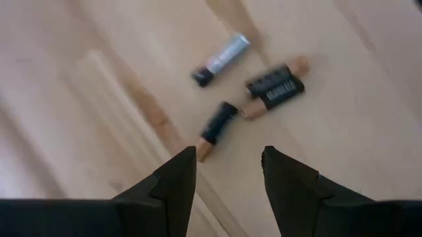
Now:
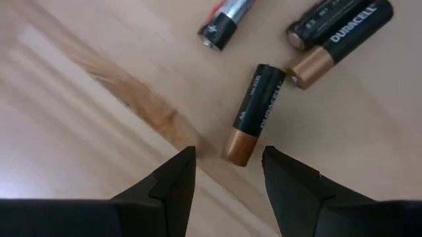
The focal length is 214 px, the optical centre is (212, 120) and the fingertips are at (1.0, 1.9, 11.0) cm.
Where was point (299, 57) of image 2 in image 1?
[248, 102]
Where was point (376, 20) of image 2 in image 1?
[291, 93]
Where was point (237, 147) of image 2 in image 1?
[200, 149]
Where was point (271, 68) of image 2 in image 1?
[229, 105]
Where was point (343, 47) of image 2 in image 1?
[272, 103]
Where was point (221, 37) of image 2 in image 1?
[204, 80]
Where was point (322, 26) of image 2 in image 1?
[264, 87]
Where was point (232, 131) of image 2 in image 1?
[199, 139]
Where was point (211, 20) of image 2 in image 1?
[199, 69]
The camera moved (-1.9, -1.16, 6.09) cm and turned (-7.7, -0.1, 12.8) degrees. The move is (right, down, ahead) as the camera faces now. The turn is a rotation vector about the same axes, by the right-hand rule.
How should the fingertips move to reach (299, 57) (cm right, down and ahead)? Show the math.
Same point in image 1: (248, 102)
Lens distortion: small
Without the rotation = (248, 102) rotated by (7.7, 0.1, -12.8) degrees = (241, 65)
Parallax in x = 241 - 299 = -58 px
Pixels from centre = 241 - 212 = 29 px
Depth = (focal length * move right - pixels from centre * move ahead) / parallax = (214 * (-1.9) - 29 * 6.09) / (-58) = (-406.6 - 176.61) / (-58) = -583.21 / (-58) = 10.1 cm
Right of the camera = (x - centre x) * depth / focal length = (299 - 212) * 10.1 / 214 = 4.1 cm
Down from the camera = (y - centre y) * depth / focal length = (57 - 120) * 10.1 / 214 = -3.0 cm
Offset = (right, down, depth) - fingertips = (4.1, -3.0, 10.1) - (1.0, 1.9, 11.0) = (3.1, -4.9, -0.9) cm
Would the fingertips close on that exact spot? no
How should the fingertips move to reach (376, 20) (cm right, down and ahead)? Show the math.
Same point in image 1: (291, 93)
Lens distortion: small
Without the rotation = (291, 93) rotated by (7.7, 0.1, -12.8) degrees = (282, 46)
Parallax in x = 282 - 376 = -94 px
Pixels from centre = 282 - 212 = 70 px
Depth = (focal length * move right - pixels from centre * move ahead) / parallax = (214 * (-1.9) - 70 * 6.09) / (-94) = (-406.6 - 426.3) / (-94) = -832.9 / (-94) = 8.9 cm
Right of the camera = (x - centre x) * depth / focal length = (376 - 212) * 8.9 / 214 = 6.8 cm
Down from the camera = (y - centre y) * depth / focal length = (20 - 120) * 8.9 / 214 = -4.2 cm
Offset = (right, down, depth) - fingertips = (6.8, -4.2, 8.9) - (1.0, 1.9, 11.0) = (5.8, -6.1, -2.1) cm
Would the fingertips close on that exact spot? no
